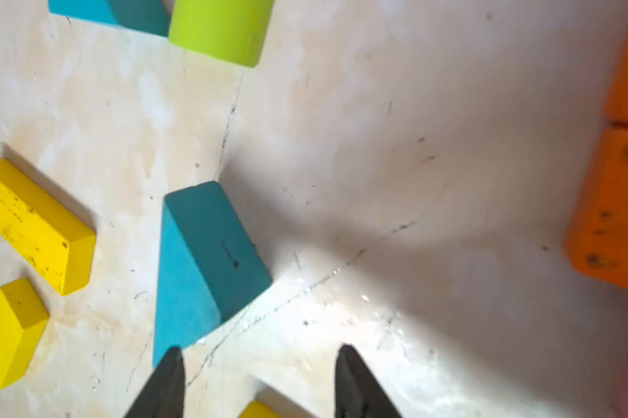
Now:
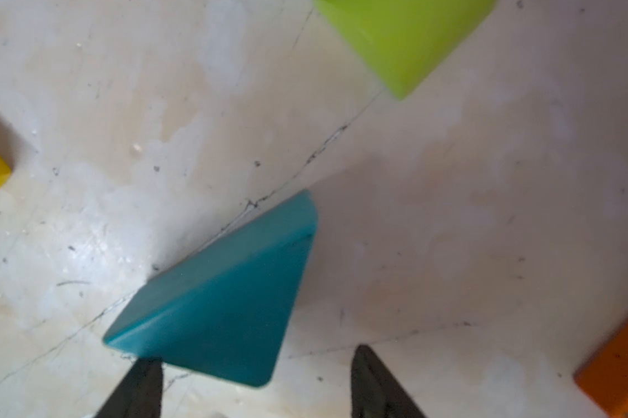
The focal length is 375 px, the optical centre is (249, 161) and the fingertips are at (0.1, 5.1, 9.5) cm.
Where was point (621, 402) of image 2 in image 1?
[578, 246]
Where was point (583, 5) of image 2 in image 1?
out of view
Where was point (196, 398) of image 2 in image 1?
[231, 364]
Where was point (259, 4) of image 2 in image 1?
[159, 64]
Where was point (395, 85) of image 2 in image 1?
[244, 62]
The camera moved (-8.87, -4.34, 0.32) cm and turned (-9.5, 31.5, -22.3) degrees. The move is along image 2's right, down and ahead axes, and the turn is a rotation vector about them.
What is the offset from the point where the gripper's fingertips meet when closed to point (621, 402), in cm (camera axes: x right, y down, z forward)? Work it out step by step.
In image 1: (578, 246)
Lens distortion: small
Without the rotation = (578, 246) rotated by (9.5, -31.5, 22.3) degrees = (283, 226)
Parallax in x = 283 - 621 = -338 px
Pixels from centre = 283 - 249 = 34 px
Depth = (focal length × move right - pixels from centre × move ahead) / parallax = (375 × (-8.87) - 34 × 0.32) / (-338) = (-3326.25 - 10.88) / (-338) = -3337.13 / (-338) = 9.9 cm
Right of the camera ≈ 9.8 cm
Down from the camera ≈ 6.0 cm
From the fingertips = (right, down, depth) - fingertips = (9.8, 6.0, 9.9) - (0.1, 5.1, 9.5) = (9.7, 0.9, 0.4) cm
Between the fingers? no
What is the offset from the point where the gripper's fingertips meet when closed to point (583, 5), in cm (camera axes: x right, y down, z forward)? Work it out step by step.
In image 1: out of view, so can't triangulate
Depth by eye ≈ 9.9 cm
Right of the camera ≈ 8.9 cm
Down from the camera ≈ -3.9 cm
From the fingertips = (right, down, depth) - fingertips = (8.9, -3.9, 9.9) - (0.1, 5.1, 9.5) = (8.8, -9.0, 0.4) cm
Between the fingers? no
